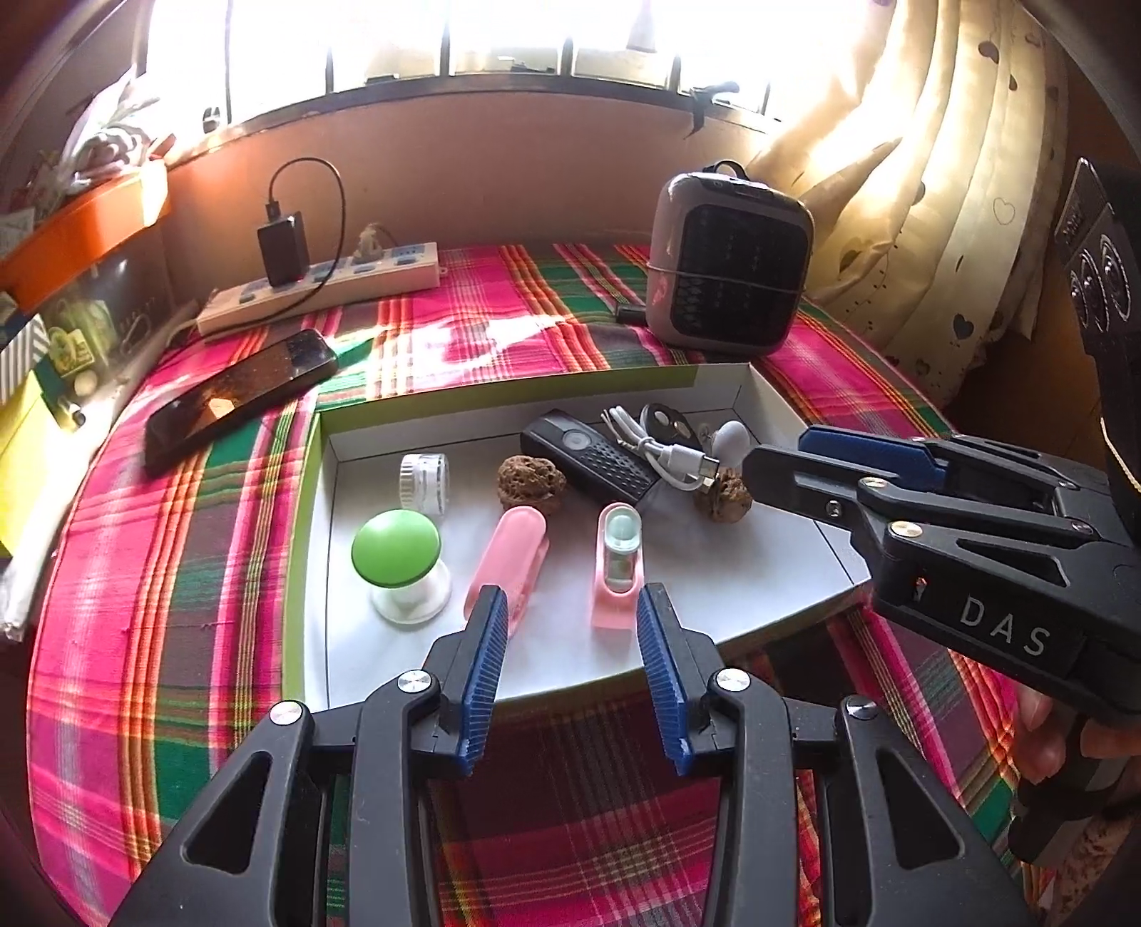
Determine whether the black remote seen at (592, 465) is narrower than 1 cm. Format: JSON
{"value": false}
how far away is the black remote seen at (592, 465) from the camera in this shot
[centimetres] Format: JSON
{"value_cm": 19.2}
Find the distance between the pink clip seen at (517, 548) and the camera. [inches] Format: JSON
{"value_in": 6.2}
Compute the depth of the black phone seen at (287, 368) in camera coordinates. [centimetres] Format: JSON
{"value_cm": 25.2}
